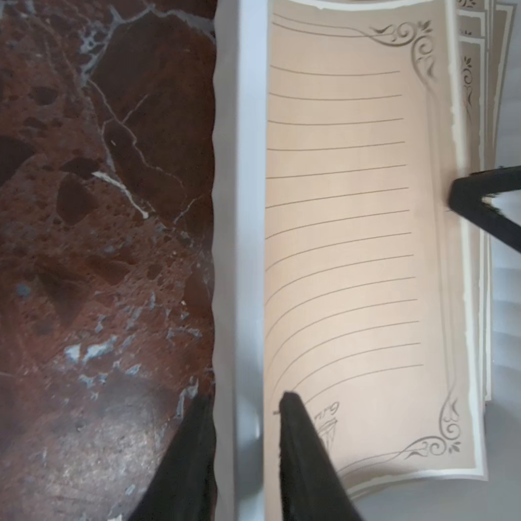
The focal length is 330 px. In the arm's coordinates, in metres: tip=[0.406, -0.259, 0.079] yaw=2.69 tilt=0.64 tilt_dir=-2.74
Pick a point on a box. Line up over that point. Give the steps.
Box: pixel (242, 184)
Where the gripper would land: (247, 410)
Gap right in the image ≈ -0.006 m
Gap up in the image ≈ 0.060 m
Image right, in the arm's axes = (cos(yaw), sin(yaw)) = (cos(2.69), sin(2.69)) = (-0.900, 0.436)
Image up, in the arm's axes = (-sin(yaw), cos(yaw)) = (-0.436, -0.900)
Move = gap right × image right + gap up × image up = -0.006 × (-0.900, 0.436) + 0.060 × (-0.436, -0.900) = (-0.021, -0.057) m
New position = tip + move = (0.406, -0.259) + (-0.021, -0.057) = (0.385, -0.316) m
Length of the move = √((-0.021)² + (-0.057)²) = 0.061 m
Lined up to begin with (within 0.02 m)? 0.061 ≥ 0.02, so no
